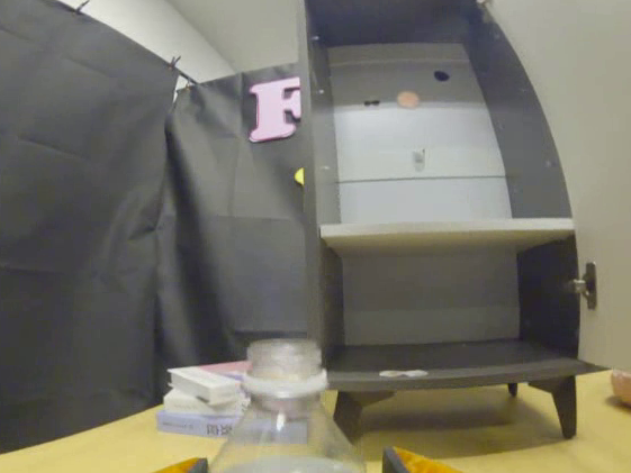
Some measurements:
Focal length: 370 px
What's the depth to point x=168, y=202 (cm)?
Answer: 110.2 centimetres.
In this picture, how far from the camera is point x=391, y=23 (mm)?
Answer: 704 millimetres.
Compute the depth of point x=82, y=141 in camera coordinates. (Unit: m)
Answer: 0.899 metres.
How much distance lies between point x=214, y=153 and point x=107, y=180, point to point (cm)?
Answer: 36.3 centimetres.
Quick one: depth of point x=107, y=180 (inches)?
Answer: 37.9 inches.
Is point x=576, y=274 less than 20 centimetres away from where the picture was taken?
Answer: No.
